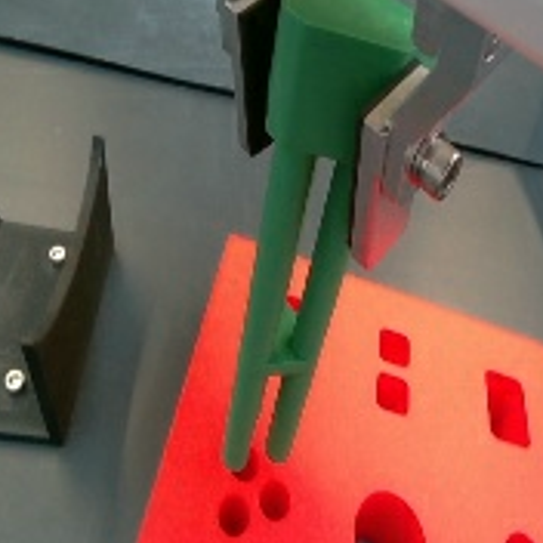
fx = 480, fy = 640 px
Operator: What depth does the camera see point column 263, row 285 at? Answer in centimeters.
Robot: about 15.4 centimeters
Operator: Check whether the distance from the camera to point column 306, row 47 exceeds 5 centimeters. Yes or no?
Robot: yes
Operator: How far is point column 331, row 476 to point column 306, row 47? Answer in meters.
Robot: about 0.174 meters
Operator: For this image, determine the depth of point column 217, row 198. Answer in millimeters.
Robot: about 400 millimeters
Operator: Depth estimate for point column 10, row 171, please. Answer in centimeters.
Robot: about 38.1 centimeters
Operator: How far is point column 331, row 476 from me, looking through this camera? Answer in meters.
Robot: about 0.238 meters
